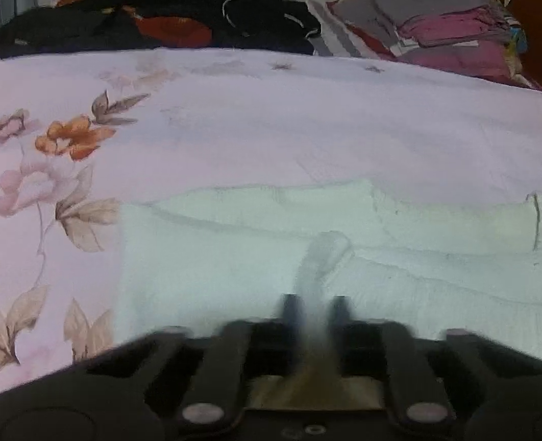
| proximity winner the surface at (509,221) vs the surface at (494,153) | The surface at (509,221) |
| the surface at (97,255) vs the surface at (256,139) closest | The surface at (97,255) |
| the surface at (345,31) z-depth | 121 centimeters |
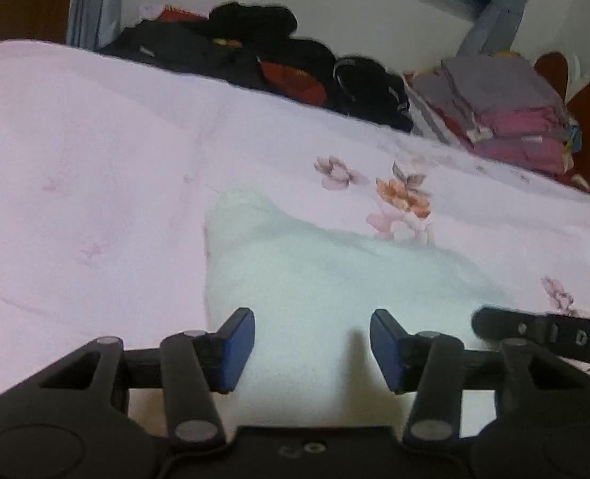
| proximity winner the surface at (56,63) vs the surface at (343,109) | The surface at (56,63) |
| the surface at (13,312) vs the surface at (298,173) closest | The surface at (13,312) |
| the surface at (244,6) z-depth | 120 centimeters |
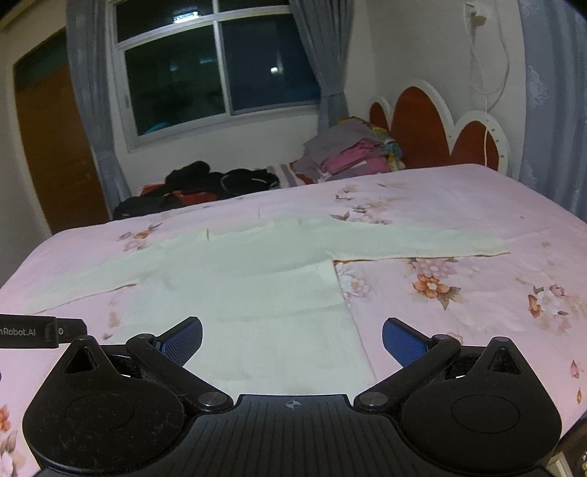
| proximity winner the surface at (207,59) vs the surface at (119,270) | The surface at (119,270) |
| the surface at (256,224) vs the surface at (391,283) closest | The surface at (391,283) |
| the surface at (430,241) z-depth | 49 centimeters |
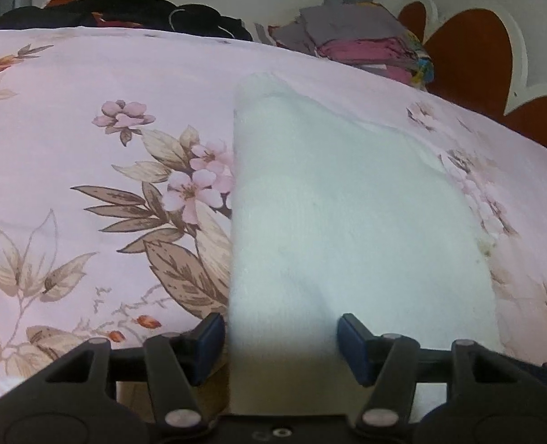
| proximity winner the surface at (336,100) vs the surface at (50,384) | The surface at (50,384) |
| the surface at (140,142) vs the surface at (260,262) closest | The surface at (260,262) |
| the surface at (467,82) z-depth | 114 centimeters |
